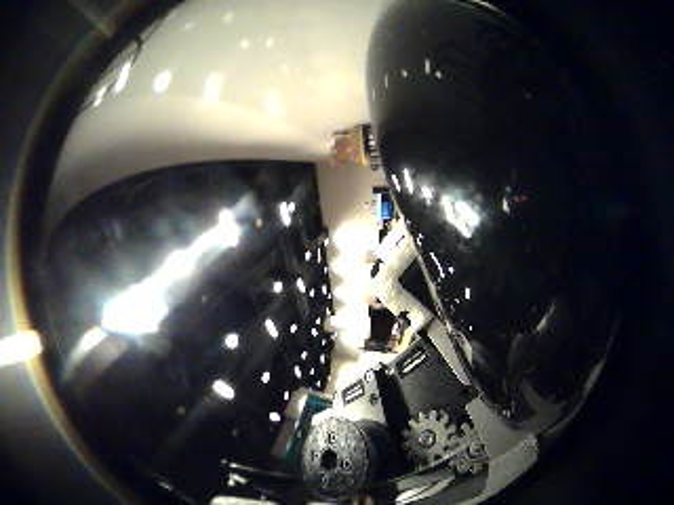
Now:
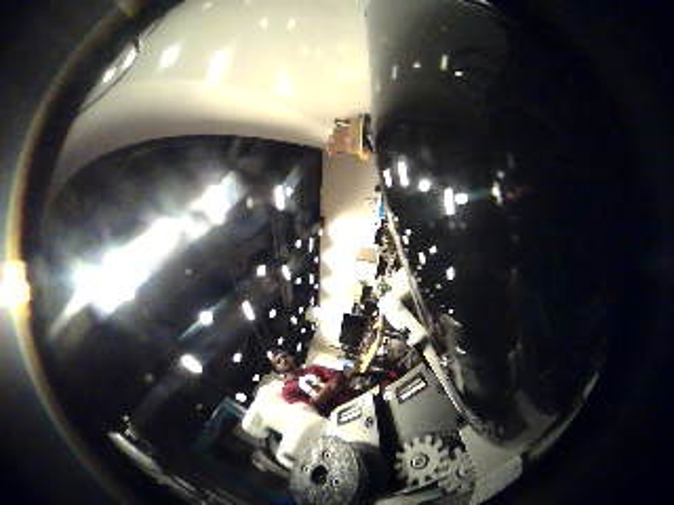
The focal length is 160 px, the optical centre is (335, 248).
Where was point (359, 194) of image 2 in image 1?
[358, 200]
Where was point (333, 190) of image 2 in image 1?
[332, 201]
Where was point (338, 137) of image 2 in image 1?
[339, 148]
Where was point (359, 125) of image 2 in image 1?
[358, 135]
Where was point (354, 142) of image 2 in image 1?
[356, 151]
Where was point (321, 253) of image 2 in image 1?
[329, 263]
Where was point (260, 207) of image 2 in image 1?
[268, 225]
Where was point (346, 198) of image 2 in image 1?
[346, 206]
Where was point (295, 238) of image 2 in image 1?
[304, 252]
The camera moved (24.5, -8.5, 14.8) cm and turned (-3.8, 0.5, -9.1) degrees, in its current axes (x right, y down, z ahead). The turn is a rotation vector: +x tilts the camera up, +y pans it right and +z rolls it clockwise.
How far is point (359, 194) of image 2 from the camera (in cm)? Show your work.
Match in image 1: (358, 200)
Lens distortion: small
Corrected for the turn = (358, 200) rotated by (3.8, -0.5, 9.1) degrees = (365, 193)
Parallax in x = 365 − 359 = 6 px, too small to triangulate
Depth ≈ 499.6 cm
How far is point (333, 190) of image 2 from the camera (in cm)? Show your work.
Match in image 1: (332, 201)
Lens distortion: small
Corrected for the turn = (332, 201) rotated by (3.8, -0.5, 9.1) degrees = (339, 189)
Parallax in x = 339 − 333 = 6 px, too small to triangulate
Depth ≈ 544.6 cm
